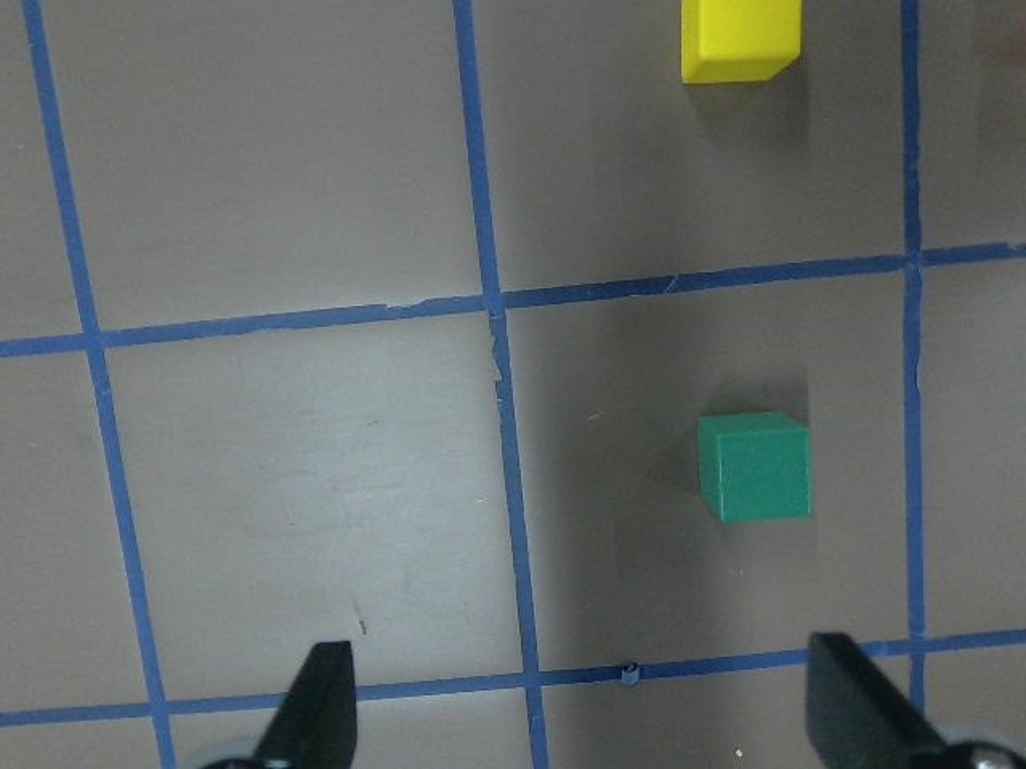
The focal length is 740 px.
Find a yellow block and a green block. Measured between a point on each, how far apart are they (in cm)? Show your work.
Yellow block: at (735, 40), depth ≈ 36.3 cm
Green block: at (754, 455), depth ≈ 39.5 cm
Difference across the image ≈ 20.7 cm
Depth difference = 39.5 − 36.3 = 3.2 cm
Distance = √(difference across the image² + depth difference²) = √(20.7² + 3.2²) = 20.9 cm
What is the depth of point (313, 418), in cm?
44.5
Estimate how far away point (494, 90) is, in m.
0.41
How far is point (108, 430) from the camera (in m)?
0.45
